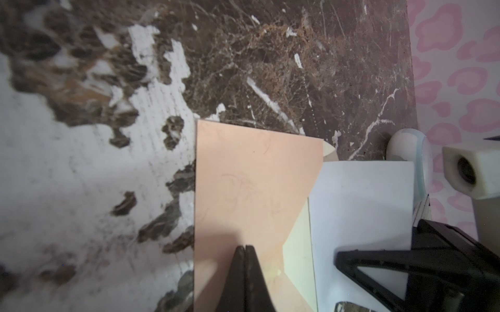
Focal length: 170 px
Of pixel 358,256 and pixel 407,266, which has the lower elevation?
pixel 358,256
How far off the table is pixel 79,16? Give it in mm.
0mm
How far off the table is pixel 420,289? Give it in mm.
53mm
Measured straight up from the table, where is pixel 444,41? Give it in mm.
47mm
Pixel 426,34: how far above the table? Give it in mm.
20mm
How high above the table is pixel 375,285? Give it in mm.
29mm
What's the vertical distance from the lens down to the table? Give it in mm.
81mm
